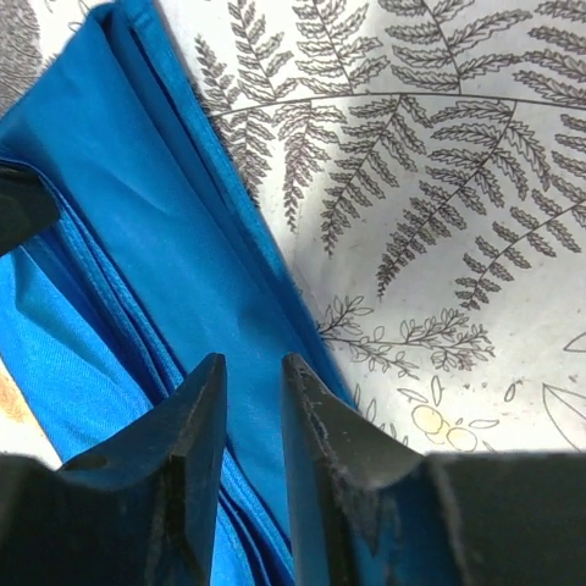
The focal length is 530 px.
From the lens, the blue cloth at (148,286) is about 0.186 meters away.
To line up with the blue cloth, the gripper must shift left.
